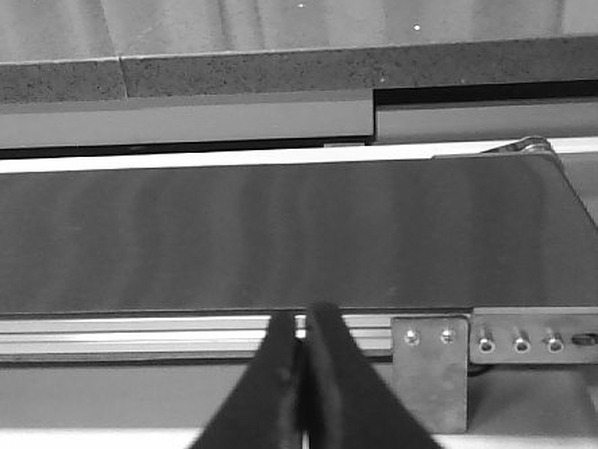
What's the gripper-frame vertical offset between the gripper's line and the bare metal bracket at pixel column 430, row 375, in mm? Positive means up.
-122
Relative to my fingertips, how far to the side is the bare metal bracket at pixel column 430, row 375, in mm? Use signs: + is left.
-57
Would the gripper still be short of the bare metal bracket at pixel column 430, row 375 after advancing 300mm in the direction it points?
No.
